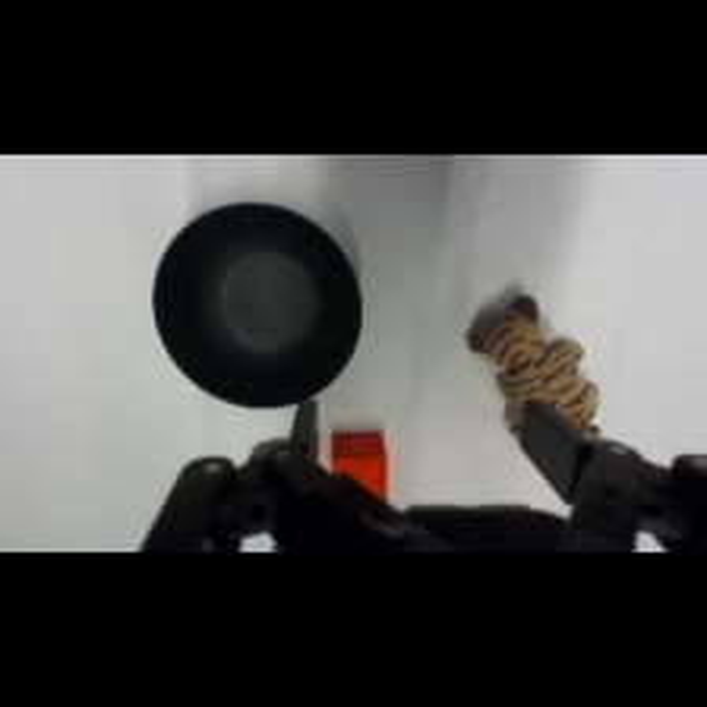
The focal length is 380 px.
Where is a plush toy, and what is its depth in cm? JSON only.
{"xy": [538, 370], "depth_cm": 34.0}
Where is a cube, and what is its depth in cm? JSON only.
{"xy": [361, 459], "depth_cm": 37.9}
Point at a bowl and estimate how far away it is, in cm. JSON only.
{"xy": [257, 304], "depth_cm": 37.6}
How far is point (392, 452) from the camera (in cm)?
43.3
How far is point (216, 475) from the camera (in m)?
0.10
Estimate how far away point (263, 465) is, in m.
0.11
